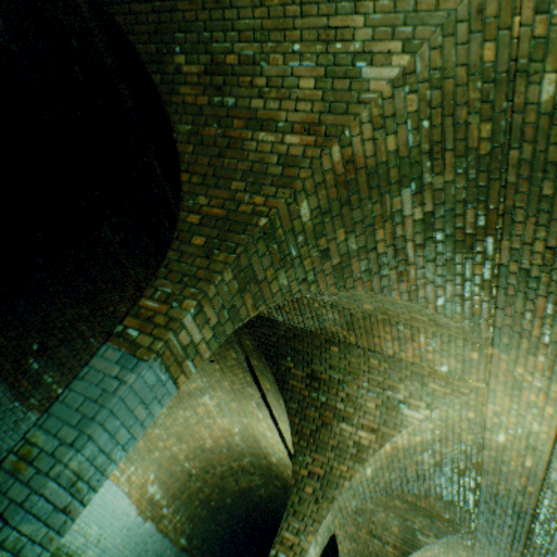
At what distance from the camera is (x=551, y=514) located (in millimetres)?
7458

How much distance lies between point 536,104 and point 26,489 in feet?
13.5

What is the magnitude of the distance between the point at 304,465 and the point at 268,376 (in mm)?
1719

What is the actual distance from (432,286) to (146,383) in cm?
300

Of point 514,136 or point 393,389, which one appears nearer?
point 514,136

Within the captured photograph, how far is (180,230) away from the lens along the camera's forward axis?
4.18 m

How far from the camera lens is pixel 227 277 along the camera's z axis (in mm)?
3841

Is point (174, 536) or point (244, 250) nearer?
point (244, 250)

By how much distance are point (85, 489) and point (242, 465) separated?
10.8 m

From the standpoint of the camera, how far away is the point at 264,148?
3997 millimetres

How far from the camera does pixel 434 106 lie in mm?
3514

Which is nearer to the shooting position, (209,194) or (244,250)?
(244,250)

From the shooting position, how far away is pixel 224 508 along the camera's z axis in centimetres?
1461

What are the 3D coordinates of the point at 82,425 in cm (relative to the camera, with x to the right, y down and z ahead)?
(-123, 90, 323)

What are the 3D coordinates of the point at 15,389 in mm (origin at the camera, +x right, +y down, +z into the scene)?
(-4276, 1748, 8345)

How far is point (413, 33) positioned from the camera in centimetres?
319

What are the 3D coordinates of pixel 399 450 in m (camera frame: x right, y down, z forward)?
(1.84, 2.52, 7.40)

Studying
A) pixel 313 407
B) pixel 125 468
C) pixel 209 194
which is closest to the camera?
pixel 209 194

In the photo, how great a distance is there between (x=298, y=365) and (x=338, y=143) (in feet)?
15.6

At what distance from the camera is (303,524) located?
23.9 ft

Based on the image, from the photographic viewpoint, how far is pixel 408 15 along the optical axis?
3164 mm

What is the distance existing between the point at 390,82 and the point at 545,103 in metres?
1.10

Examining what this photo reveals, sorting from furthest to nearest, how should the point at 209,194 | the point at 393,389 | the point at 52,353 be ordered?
the point at 52,353 > the point at 393,389 > the point at 209,194
